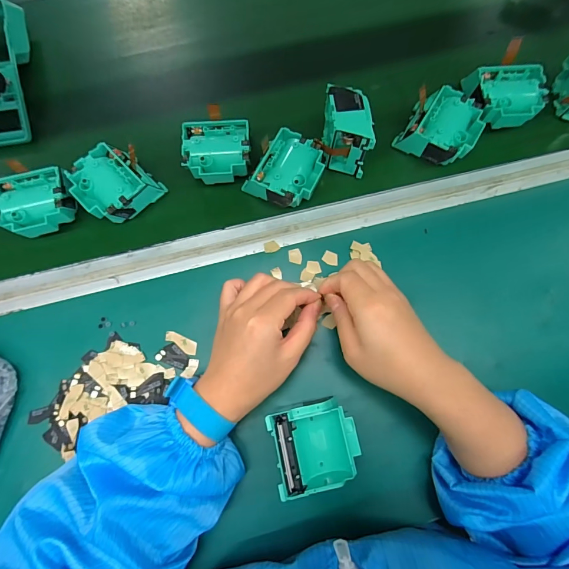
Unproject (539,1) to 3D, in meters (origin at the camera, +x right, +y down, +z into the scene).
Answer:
(0.353, -0.392, 0.486)

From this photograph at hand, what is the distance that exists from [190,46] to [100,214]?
26.9 centimetres

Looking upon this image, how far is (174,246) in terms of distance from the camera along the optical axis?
400mm

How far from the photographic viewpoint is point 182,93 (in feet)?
1.50

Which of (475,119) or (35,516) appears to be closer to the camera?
(35,516)

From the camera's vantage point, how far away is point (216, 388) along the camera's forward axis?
29.8 cm

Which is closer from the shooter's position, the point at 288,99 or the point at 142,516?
the point at 142,516

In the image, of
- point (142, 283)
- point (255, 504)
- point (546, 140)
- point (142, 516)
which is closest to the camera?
point (142, 516)

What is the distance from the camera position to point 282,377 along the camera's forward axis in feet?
1.01

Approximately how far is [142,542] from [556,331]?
0.45 m

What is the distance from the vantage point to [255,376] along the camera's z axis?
0.29 metres

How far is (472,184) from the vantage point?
40.9 centimetres

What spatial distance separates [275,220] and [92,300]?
8.69 inches

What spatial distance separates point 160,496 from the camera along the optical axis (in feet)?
0.87

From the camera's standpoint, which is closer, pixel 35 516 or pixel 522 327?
pixel 35 516

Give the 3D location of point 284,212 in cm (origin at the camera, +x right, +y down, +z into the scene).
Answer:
(0.0, -8.5, 41.5)

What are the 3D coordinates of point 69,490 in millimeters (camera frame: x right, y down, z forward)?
(-171, 164, 278)

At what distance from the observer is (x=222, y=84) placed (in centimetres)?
46.4

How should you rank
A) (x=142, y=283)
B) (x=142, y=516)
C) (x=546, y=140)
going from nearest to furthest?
1. (x=142, y=516)
2. (x=142, y=283)
3. (x=546, y=140)

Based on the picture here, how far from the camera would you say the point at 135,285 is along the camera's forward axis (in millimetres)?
385

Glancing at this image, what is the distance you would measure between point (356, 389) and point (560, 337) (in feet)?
0.78

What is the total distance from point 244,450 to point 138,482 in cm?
12.4

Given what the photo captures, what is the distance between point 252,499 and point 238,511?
0.02 metres
